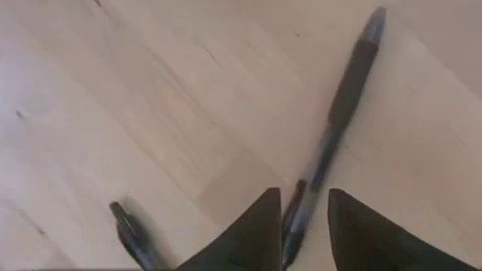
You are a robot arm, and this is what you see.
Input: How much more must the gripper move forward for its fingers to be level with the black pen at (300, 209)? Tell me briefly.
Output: Approximately 4.8 cm.
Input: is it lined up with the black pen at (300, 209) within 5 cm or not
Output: yes
